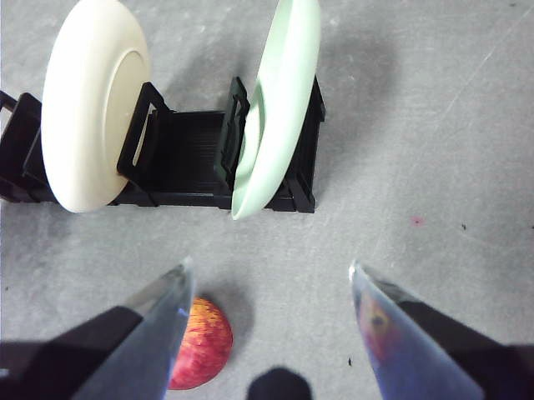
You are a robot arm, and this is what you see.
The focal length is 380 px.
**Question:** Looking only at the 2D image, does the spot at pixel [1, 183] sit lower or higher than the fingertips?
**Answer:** higher

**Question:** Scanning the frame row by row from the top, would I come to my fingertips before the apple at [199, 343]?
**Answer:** yes

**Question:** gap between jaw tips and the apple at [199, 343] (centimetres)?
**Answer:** 17.9 centimetres

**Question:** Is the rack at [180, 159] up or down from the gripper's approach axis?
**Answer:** down

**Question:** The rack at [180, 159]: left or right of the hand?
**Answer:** left

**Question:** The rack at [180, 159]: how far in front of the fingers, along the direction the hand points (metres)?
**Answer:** 0.303 metres

